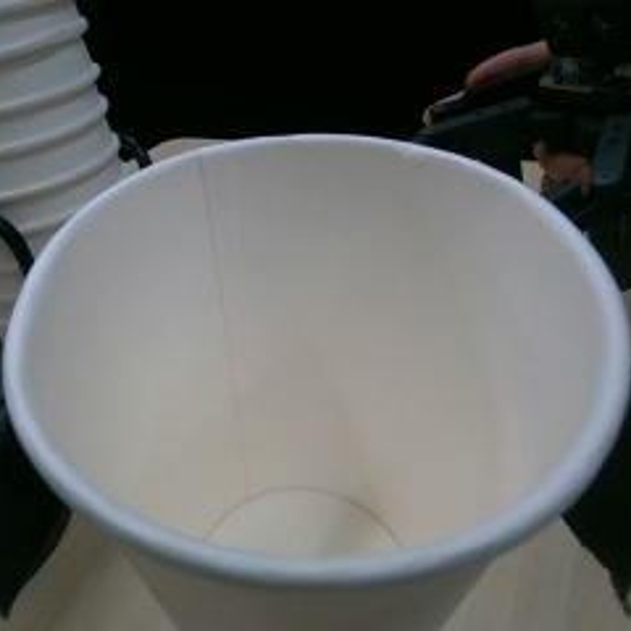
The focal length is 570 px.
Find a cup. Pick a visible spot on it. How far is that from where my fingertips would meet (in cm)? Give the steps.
Where the fingertips would meet: at (303, 354), depth ≈ 11.4 cm
Cup: at (316, 382), depth ≈ 12.9 cm
Ahead = object depth - fingertip depth = 12.9 - 11.4 = 1.5 cm
Right of the fingertips ≈ 0.4 cm
Down from the fingertips ≈ 0.7 cm
Distance = √(ahead² + right² + down²) = √(1.5² + 0.4² + 0.7²) = 1.7 cm
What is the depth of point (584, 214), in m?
0.19
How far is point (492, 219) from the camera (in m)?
0.09
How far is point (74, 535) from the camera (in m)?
0.24
